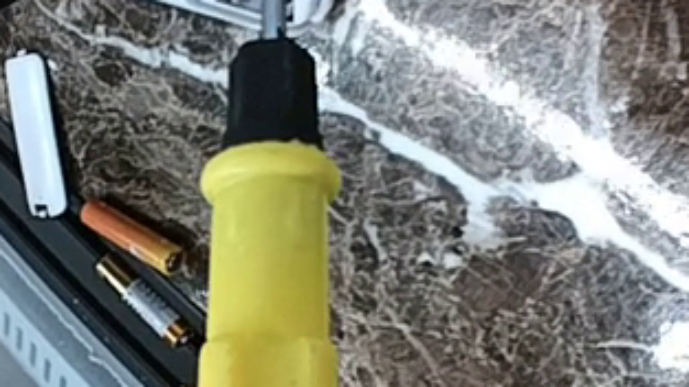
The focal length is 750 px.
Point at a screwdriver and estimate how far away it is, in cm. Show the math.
Pixel: (269, 370)
Edge pixels: (211, 263), (326, 266)
Apparent span = √((326 − 211)² + (266 − 263)²) = 115 px
Physical span ≈ 1.4 cm
Distance from the camera = focal length × physical span ÷ apparent span = 750 × 1.4 ÷ 115 = 9.1 cm
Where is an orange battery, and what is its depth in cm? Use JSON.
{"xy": [117, 227], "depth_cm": 25.0}
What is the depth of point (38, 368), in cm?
33.9
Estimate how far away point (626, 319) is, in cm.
15.5
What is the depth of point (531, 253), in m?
0.17
